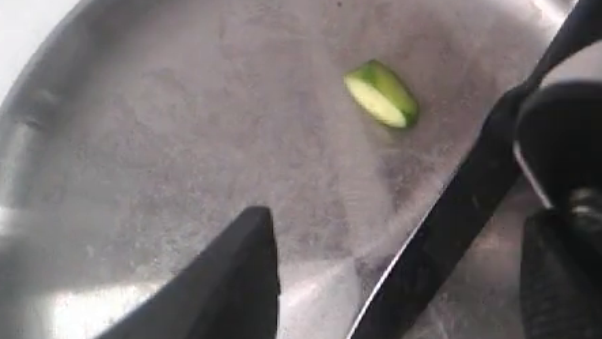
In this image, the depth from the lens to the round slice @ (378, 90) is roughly 21.8 cm.
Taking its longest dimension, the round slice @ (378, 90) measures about 2.7 cm.
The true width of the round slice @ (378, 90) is 1.5 cm.
